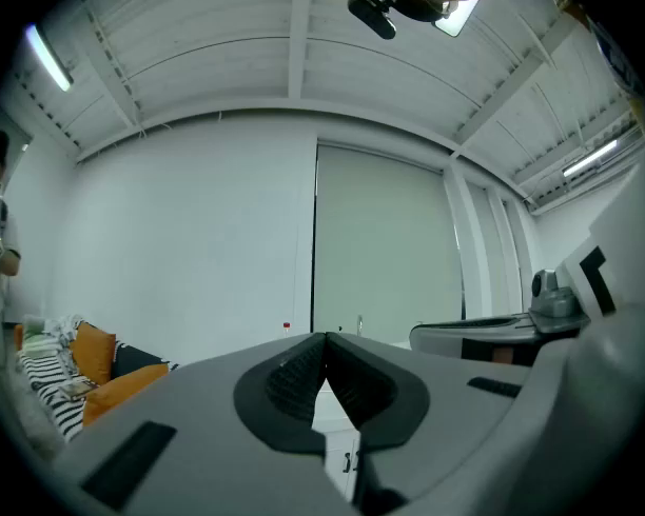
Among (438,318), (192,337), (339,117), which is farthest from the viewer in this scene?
(339,117)

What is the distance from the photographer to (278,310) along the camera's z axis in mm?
895

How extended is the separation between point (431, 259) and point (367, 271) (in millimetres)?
681

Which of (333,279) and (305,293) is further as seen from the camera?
(333,279)

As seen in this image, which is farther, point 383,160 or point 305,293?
point 383,160

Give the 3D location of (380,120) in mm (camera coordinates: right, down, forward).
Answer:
(595, -1422, 1275)

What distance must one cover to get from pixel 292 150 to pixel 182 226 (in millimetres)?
1067

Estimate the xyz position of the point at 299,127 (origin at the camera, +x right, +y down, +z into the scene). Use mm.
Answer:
(-226, -1265, 1283)

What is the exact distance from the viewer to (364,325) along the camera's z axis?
1.093m

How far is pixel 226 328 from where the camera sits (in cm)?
83.5

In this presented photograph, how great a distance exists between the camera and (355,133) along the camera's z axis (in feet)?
4.343

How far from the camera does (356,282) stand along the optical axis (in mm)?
1161

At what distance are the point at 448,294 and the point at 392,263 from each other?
26.85 inches

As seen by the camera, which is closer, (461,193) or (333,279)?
(333,279)

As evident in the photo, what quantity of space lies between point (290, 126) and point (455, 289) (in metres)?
2.269

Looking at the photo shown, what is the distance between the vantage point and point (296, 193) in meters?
1.094

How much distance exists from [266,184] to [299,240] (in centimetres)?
51.7

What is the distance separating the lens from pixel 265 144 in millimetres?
1185

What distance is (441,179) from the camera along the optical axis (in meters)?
1.605

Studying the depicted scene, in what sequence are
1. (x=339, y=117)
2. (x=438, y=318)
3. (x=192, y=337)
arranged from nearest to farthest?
(x=192, y=337)
(x=438, y=318)
(x=339, y=117)

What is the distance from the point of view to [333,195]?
1.315 m

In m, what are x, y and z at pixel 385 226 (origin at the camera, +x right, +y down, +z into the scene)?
(0.543, -0.271, 1.309)

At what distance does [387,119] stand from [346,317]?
1934 millimetres
